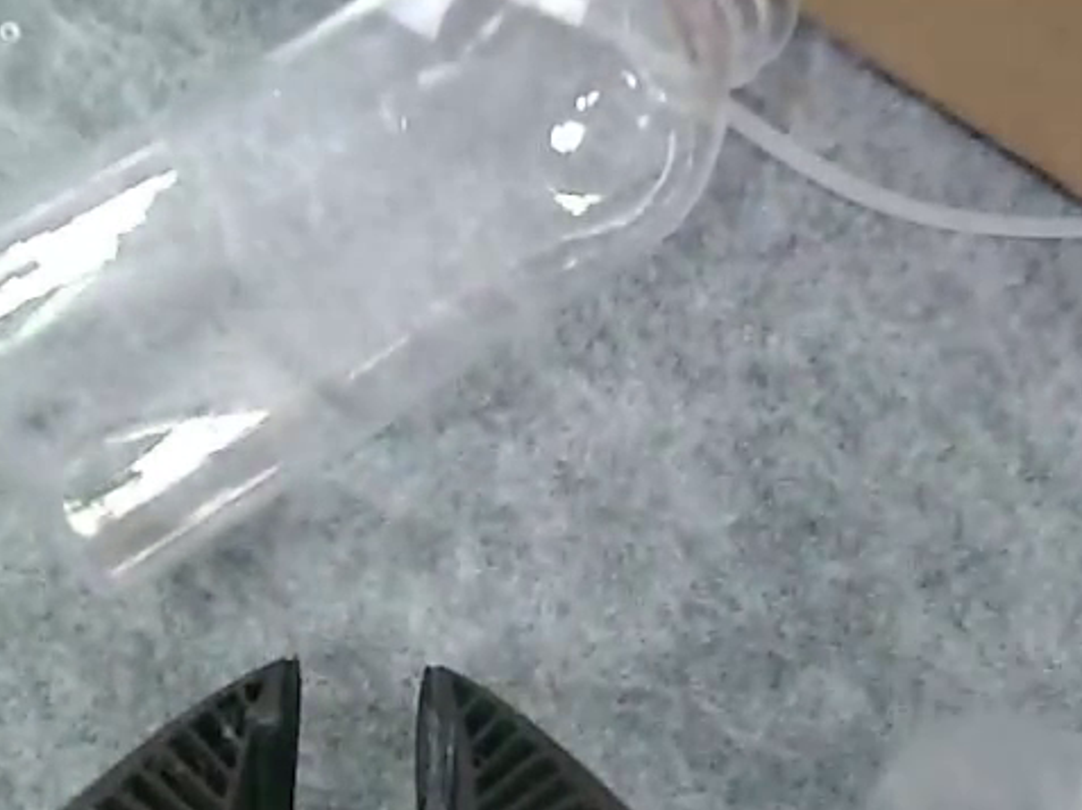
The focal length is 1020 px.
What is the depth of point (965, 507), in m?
0.15
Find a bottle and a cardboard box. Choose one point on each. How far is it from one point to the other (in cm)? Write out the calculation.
Bottle: at (221, 305), depth ≈ 14.6 cm
Cardboard box: at (1017, 62), depth ≈ 14.7 cm
Difference in the image plane ≈ 12.0 cm
Depth difference = 14.7 - 14.6 = 0.1 cm
Distance = √(difference in the image plane² + depth difference²) = √(12.0² + 0.1²) = 12.0 cm
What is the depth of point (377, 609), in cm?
14.3
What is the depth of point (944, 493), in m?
0.15
